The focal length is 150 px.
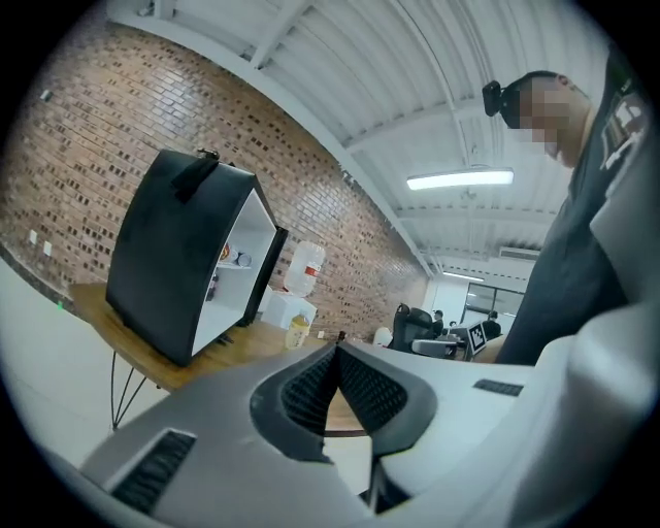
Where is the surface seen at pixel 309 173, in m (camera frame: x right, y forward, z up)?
(-0.258, 1.565, 0.981)

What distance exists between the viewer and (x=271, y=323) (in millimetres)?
1109

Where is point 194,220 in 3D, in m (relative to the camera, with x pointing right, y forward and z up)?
(-0.301, 0.266, 0.093)

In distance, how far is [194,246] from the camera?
266 mm

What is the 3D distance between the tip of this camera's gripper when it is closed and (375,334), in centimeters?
332.1

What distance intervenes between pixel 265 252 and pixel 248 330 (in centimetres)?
37.3

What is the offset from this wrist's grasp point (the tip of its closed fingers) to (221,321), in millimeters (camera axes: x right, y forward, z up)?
(-436, 390, -170)

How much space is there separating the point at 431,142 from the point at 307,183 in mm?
1590

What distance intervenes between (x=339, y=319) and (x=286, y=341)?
1860 mm

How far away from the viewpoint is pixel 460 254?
10.836ft

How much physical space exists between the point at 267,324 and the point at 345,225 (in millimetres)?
1595

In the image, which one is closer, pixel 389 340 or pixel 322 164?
pixel 322 164

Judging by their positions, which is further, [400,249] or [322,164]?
[400,249]

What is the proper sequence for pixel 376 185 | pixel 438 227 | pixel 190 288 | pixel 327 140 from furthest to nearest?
pixel 438 227 > pixel 376 185 > pixel 327 140 > pixel 190 288

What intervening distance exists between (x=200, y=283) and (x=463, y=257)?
462.8 cm

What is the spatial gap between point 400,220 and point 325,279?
7.049 feet

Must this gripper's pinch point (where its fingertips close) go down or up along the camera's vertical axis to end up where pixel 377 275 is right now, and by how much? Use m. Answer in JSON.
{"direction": "down", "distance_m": 0.182}

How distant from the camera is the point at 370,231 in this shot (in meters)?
2.417

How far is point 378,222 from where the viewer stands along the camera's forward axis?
100.06 inches

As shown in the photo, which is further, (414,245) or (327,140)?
(414,245)

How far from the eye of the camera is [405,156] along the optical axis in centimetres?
178.0

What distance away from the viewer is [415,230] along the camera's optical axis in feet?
11.255

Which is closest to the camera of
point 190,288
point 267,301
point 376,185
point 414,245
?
point 190,288

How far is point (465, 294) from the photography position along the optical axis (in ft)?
11.643

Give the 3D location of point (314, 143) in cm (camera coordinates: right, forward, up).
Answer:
(-22.1, 152.1, 136.3)

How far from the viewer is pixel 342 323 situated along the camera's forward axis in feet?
7.502

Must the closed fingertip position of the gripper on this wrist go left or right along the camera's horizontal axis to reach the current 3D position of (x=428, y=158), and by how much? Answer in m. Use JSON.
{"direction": "right", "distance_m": 1.255}
